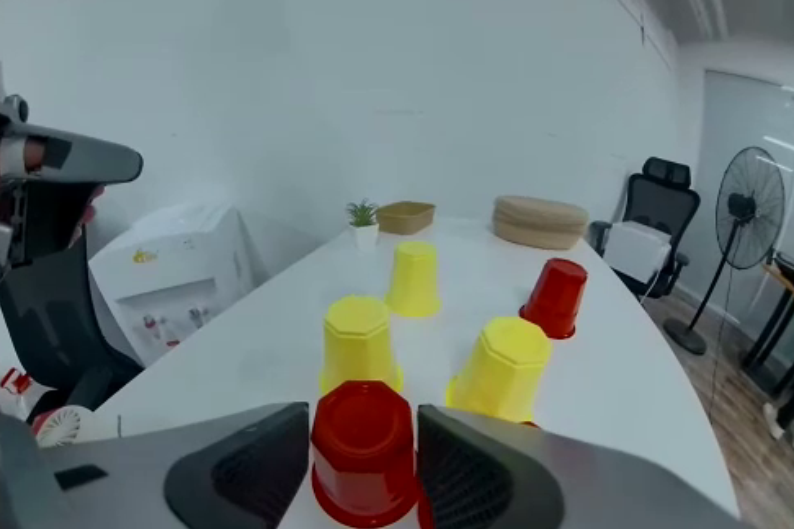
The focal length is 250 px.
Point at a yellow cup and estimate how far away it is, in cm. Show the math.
Pixel: (358, 353)
Endpoints: (323, 345), (389, 343)
Apparent span = sqrt((389 - 323)**2 + (345 - 343)**2) = 66 px
Actual span ~ 4.7 cm
Distance from the camera = focal length * actual span / apparent span = 250 * 4.7 / 66 = 17.8 cm
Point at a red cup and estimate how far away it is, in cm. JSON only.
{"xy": [557, 291], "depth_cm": 23.1}
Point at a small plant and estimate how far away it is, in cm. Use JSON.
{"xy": [361, 213], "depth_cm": 48.8}
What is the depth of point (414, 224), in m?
0.56
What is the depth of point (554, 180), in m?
0.99
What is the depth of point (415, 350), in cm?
25.2
